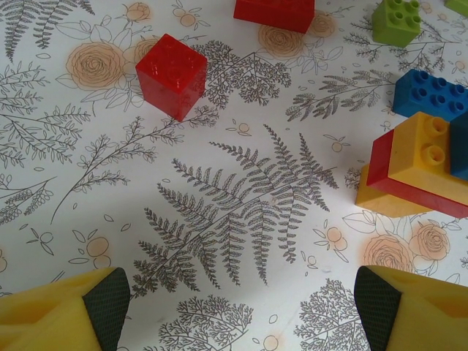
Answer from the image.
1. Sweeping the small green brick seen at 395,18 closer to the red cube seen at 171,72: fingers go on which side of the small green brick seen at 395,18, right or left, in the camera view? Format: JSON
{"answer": "right"}
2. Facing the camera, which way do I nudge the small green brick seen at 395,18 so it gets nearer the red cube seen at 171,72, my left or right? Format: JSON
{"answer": "right"}
